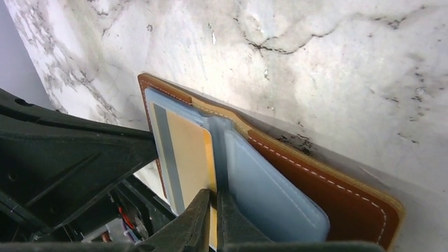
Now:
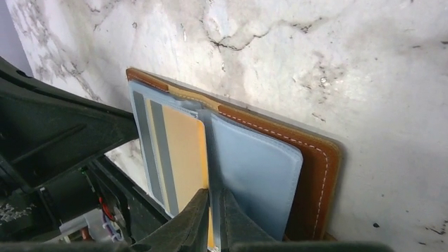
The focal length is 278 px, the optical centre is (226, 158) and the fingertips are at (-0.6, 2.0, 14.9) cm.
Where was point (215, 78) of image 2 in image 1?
[255, 87]
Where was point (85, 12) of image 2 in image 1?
[91, 16]
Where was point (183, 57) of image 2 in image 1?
[211, 63]
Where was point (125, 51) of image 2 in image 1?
[139, 57]
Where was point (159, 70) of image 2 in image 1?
[181, 79]
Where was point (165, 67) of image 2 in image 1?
[189, 75]
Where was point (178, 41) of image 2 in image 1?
[205, 44]
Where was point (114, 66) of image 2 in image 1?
[127, 74]
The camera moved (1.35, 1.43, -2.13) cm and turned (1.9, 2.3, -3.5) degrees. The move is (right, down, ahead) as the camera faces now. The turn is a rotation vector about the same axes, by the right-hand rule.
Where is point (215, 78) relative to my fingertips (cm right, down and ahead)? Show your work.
Match in image 1: (255, 87)
Lens distortion: small
Corrected for the turn = (255, 87) rotated by (-1.9, -2.3, 3.5) degrees = (248, 99)
Shift in x = 248 − 215 = 33 px
Pixels from centre = 248 − 226 = 22 px
Depth = (focal length × move right − pixels from centre × move ahead) / shift = (278 × 1.35 − 22 × (-2.13)) / 33 = (375.3 − (-46.86)) / 33 = 422.16 / 33 = 12.8 cm
Right of the camera = (x − centre x) × depth / focal length = (215 − 226) × 12.8 / 278 = -0.5 cm
Down from the camera = (y − centre y) × depth / focal length = (78 − 158) × 12.8 / 278 = -3.7 cm
Offset = (right, down, depth) − fingertips = (-0.5, -3.7, 12.8) − (-0.6, 2.0, 14.9) = (0.1, -5.7, -2.1) cm
Between the fingers? no
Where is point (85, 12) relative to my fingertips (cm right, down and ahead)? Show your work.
Match in image 1: (91, 16)
Lens distortion: small
Corrected for the turn = (91, 16) rotated by (-1.9, -2.3, 3.5) degrees = (88, 16)
Shift in y = 16 − 12 = 4 px, too small to triangulate
Depth by eye ≈ 21.3 cm
Right of the camera = (x − centre x) × depth / focal length = (85 − 226) × 21.3 / 278 = -10.8 cm
Down from the camera = (y − centre y) × depth / focal length = (12 − 158) × 21.3 / 278 = -11.2 cm
Offset = (right, down, depth) − fingertips = (-10.8, -11.2, 21.3) − (-0.6, 2.0, 14.9) = (-10.2, -13.2, 6.4) cm
Between the fingers? no
